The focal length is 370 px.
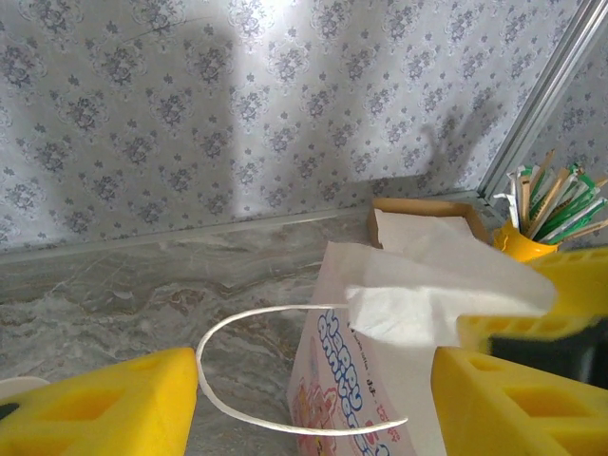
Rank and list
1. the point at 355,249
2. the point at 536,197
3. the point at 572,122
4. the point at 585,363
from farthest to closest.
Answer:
the point at 572,122
the point at 536,197
the point at 355,249
the point at 585,363

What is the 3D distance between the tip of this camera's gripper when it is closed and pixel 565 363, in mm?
98

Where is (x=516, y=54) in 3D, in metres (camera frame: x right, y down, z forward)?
(0.386, -0.324, 0.686)

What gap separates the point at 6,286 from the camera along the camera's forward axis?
560mm

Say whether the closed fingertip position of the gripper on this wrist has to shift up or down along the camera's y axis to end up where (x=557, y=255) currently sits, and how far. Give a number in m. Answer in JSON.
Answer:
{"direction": "up", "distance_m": 0.019}

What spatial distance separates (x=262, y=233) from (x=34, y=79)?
40.6 centimetres

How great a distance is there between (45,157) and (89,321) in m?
0.246

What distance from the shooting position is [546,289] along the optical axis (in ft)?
0.664

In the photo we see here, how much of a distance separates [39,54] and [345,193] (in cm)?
54.8

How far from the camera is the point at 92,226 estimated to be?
63.9cm

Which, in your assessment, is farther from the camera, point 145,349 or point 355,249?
point 145,349

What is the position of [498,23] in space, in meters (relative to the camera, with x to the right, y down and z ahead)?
(0.322, -0.349, 0.627)

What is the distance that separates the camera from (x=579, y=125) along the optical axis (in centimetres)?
71.9

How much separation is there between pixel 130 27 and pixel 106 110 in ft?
0.395

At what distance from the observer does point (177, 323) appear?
21.81 inches

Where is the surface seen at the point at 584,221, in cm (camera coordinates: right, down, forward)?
(43.3, -1.1, 57.9)

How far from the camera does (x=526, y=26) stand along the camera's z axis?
2.133ft

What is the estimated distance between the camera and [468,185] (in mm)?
921

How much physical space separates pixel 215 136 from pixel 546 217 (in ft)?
1.868

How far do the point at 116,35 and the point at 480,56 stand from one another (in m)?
0.588

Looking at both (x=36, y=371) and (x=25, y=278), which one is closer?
(x=36, y=371)

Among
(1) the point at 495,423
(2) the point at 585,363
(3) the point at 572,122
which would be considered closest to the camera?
(1) the point at 495,423

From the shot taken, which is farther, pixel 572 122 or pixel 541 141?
pixel 541 141

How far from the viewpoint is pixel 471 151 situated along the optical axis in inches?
32.87

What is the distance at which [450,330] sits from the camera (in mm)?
208

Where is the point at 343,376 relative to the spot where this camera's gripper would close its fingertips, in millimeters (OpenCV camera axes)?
(24, 74, 181)

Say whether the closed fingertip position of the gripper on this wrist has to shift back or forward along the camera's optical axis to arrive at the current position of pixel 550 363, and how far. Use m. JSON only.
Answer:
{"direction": "forward", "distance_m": 0.042}
